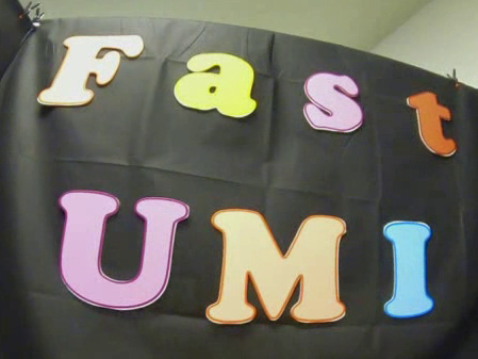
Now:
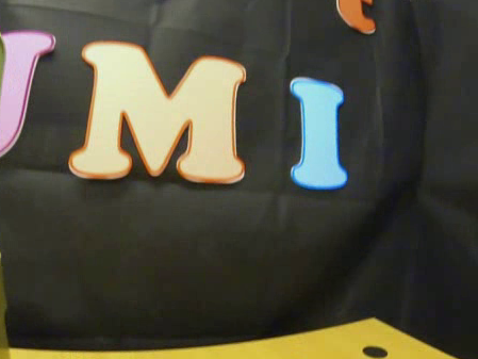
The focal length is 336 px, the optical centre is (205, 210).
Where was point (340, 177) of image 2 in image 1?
[426, 304]
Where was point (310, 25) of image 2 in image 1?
[397, 160]
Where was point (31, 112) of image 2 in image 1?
[173, 272]
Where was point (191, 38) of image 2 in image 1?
[298, 198]
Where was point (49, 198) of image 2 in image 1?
[190, 337]
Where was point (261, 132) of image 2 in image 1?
[359, 276]
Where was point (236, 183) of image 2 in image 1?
[339, 321]
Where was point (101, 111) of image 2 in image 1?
[231, 272]
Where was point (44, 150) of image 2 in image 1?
[184, 301]
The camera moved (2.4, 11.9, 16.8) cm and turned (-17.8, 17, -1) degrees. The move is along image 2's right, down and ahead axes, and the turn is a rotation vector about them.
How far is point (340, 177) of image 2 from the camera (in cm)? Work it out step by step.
In image 1: (426, 304)
Lens distortion: too large to triangulate
Depth by eye ≈ 73.4 cm
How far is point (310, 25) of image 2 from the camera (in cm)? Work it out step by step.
In image 1: (397, 160)
Lens distortion: too large to triangulate
Depth by eye ≈ 69.9 cm
